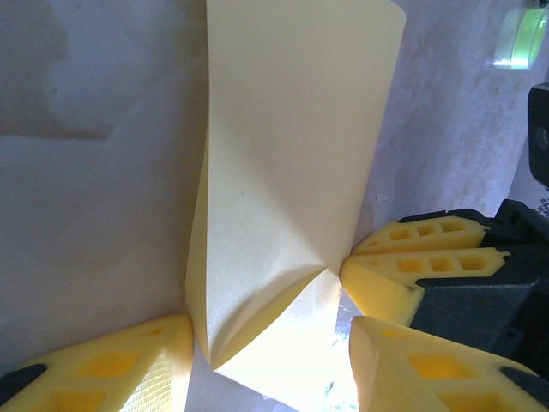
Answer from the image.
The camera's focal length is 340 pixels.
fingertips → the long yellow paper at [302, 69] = 7.7 centimetres
